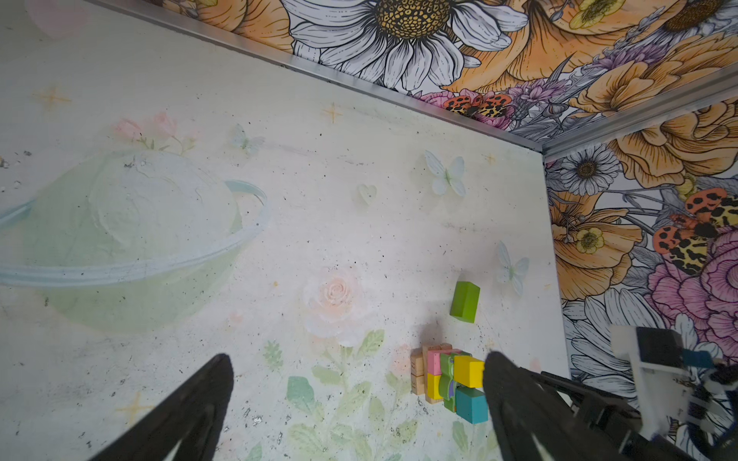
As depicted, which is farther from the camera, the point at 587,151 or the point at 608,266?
the point at 587,151

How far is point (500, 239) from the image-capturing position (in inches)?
21.93

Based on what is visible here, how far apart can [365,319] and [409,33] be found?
1.354ft

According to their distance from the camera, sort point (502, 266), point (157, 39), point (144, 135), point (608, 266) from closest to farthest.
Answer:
point (144, 135) → point (157, 39) → point (502, 266) → point (608, 266)

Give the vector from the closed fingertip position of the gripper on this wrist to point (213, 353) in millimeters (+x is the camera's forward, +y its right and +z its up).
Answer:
(213, -172, -95)

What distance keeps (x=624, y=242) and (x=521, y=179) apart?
250 mm

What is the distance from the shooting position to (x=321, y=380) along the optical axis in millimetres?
353

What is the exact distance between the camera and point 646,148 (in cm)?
56.2

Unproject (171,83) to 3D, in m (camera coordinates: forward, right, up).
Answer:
(0.335, -0.243, 0.166)

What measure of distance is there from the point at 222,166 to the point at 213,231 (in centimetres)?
8.1

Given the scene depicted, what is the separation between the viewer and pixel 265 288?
1.124 ft

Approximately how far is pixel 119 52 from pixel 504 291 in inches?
28.06

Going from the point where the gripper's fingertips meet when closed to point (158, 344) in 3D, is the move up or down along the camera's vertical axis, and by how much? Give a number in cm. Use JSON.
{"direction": "down", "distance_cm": 7.6}

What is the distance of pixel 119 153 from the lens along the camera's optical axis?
30.0cm

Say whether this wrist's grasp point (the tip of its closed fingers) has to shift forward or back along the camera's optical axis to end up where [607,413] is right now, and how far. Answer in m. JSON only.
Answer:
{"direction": "forward", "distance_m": 0.146}

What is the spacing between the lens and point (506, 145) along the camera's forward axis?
0.62 meters

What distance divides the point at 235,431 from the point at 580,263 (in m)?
0.79

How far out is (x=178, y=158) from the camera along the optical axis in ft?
1.07

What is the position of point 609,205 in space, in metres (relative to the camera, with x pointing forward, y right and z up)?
(0.610, 0.588, 0.035)

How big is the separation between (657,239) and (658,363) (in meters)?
0.46

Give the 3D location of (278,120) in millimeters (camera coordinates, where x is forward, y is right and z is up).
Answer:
(388, -122, 142)

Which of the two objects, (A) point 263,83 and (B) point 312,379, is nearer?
(B) point 312,379

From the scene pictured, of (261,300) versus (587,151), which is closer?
(261,300)

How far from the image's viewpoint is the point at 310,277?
370 millimetres

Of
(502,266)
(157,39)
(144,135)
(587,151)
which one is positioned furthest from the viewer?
(587,151)

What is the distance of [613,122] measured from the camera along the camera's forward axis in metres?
0.60

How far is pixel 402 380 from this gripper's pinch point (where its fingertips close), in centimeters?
36.6
